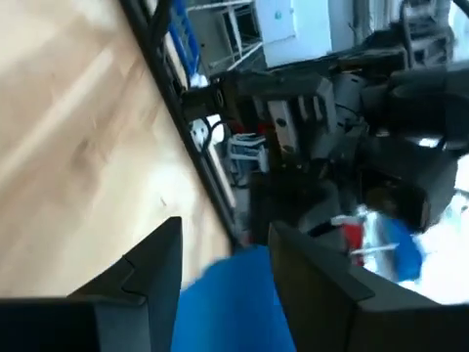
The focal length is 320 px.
Question: Sideways move to line up with the blue cloth at (231, 319), please. Use a full sentence.
Answer: I need to move sideways to line up with the blue cloth at (231, 319), and the move is 0.5 centimetres right.

Question: Along the approach axis only, how far from the fingertips to the blue cloth at (231, 319)? Use a full sentence.
Answer: The along-axis distance from the fingertips to the blue cloth at (231, 319) works out to 2.2 centimetres.

Question: Up-down offset from the TCP line to the blue cloth at (231, 319), per the wrist camera? Use a full sentence.
Answer: In the end effector frame, the vertical misalignment between the approach axis and the blue cloth at (231, 319) is 6.1 centimetres down.

